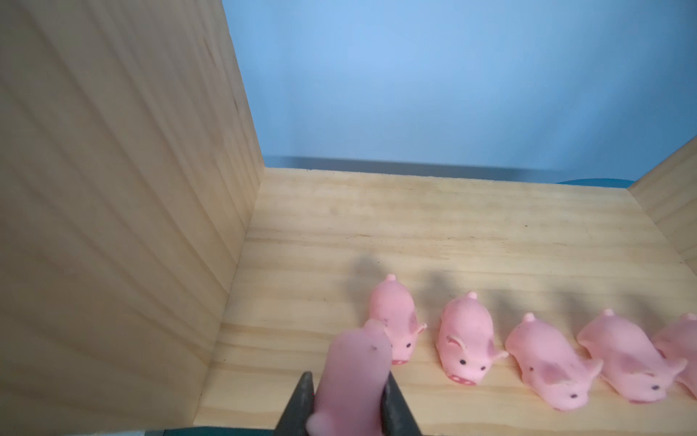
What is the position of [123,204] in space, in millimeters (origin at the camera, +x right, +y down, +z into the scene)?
(-82, -13, 92)

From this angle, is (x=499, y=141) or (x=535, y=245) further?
(x=499, y=141)

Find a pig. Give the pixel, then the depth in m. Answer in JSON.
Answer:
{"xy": [352, 351], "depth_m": 0.082}

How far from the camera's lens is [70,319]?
74 millimetres

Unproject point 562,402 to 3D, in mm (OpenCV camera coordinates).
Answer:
(122, 82, 134)

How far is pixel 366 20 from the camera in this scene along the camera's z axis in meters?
0.24

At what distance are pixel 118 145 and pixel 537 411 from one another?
246mm

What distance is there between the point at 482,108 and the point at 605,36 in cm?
11.7

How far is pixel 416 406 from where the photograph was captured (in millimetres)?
146

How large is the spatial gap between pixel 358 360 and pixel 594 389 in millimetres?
182

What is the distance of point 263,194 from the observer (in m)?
0.23

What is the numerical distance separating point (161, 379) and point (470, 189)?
272 mm

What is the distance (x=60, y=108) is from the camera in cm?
7.1

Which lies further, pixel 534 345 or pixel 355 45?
pixel 355 45

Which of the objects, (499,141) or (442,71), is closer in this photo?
(442,71)

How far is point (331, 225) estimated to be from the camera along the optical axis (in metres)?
0.21

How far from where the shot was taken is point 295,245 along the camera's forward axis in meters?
0.20

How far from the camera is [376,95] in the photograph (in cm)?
29.6
